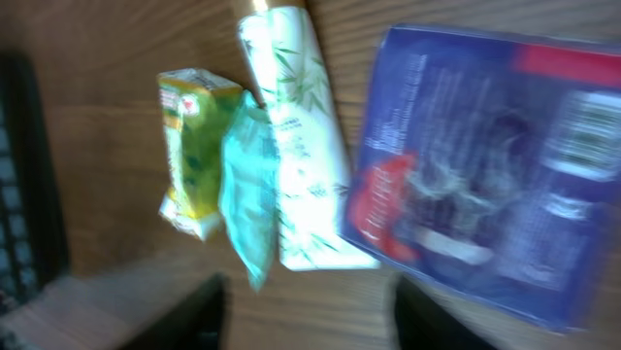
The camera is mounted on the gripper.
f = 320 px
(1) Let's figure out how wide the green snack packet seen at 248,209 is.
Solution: 38 millimetres, roughly.
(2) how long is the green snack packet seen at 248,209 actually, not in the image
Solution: Around 131 millimetres long.
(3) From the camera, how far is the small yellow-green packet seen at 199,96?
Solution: Its depth is about 224 millimetres.
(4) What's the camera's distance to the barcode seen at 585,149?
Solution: About 127 millimetres from the camera.
